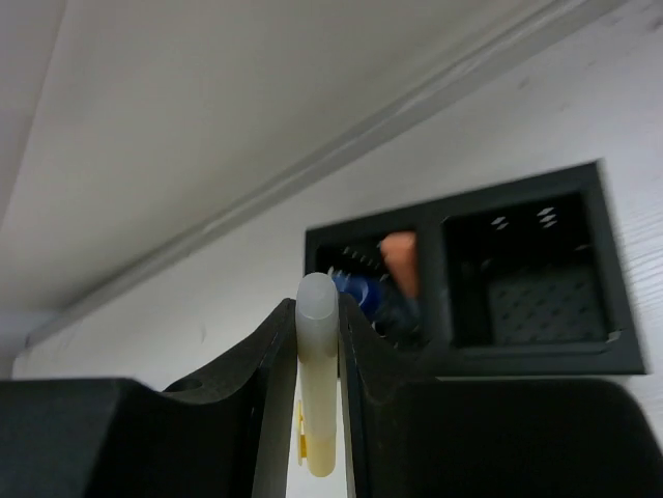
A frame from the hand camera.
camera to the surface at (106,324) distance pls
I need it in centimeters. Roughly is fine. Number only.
65
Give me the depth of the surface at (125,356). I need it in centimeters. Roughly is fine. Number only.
60
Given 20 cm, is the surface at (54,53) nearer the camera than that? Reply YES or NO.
NO.
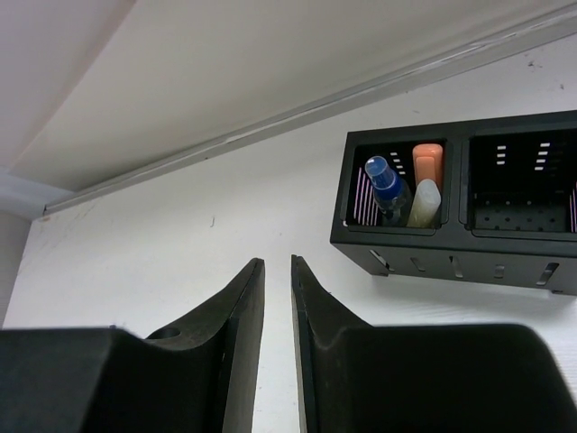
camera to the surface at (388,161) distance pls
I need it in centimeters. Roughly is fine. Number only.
32
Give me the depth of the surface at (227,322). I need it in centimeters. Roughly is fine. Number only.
8
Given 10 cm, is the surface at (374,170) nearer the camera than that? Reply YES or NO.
NO.
